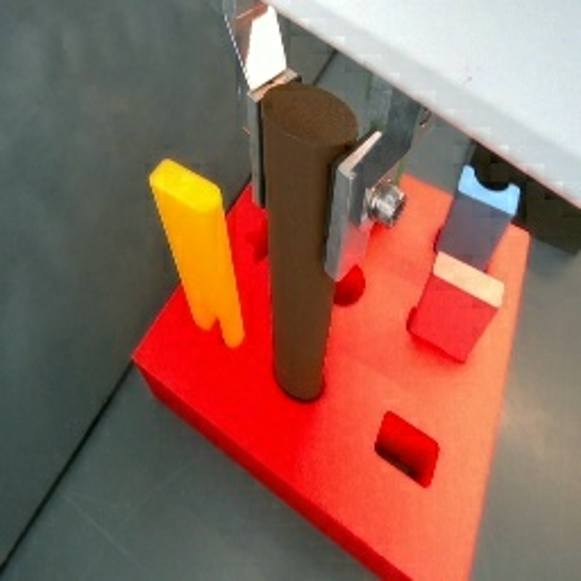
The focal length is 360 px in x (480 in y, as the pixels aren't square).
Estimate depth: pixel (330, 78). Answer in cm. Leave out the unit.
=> 48.7
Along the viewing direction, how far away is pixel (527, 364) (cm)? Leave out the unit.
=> 29.4
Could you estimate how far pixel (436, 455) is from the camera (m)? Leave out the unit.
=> 0.218
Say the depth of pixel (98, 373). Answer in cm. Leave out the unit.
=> 27.9
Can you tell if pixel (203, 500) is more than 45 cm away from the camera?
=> No
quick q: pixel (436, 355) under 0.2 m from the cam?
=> No
